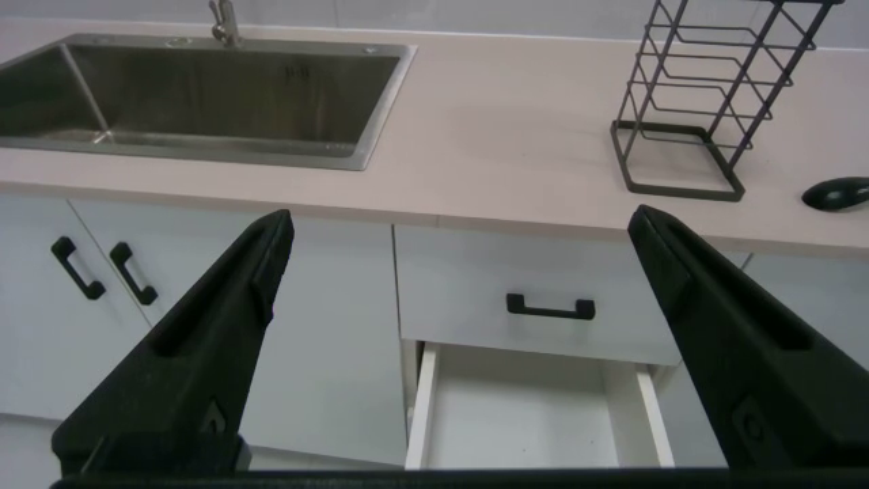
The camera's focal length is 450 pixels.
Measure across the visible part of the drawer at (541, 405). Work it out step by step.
Real size ≈ 32.3 cm
Endpoints: (415, 406), (657, 405)
Apparent size = √((657 - 415)² + (406 - 405)²) = 242 px
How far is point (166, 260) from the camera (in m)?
0.556
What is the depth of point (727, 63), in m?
0.807
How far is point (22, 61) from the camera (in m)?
0.777
